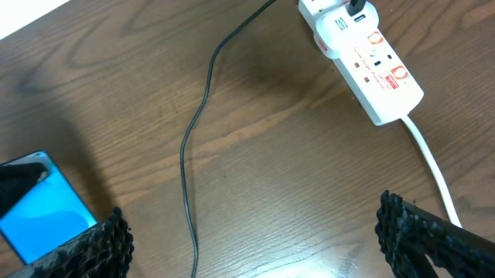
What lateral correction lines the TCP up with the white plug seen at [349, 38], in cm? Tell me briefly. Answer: About 12.0 centimetres right, I think.
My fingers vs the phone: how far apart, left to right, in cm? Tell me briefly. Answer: From here, 22.0 centimetres left.
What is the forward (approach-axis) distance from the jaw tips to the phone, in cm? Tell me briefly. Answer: About 14.4 centimetres along the axis.
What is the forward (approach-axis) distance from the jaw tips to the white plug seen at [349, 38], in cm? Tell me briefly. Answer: 23.9 centimetres forward.
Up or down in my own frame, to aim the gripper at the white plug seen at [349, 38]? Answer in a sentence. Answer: It's up in the gripper's frame.
